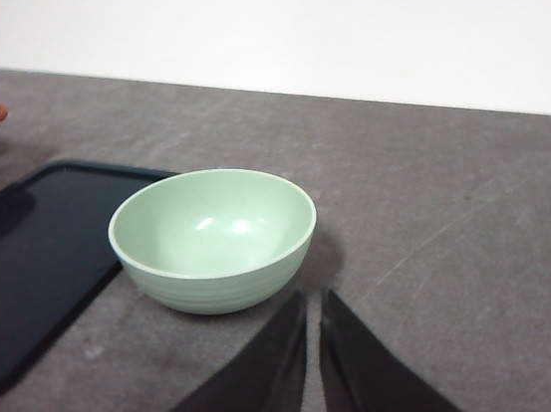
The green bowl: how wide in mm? 123
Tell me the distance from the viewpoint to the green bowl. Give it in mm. 373
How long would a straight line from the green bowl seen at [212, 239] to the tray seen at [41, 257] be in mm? 127
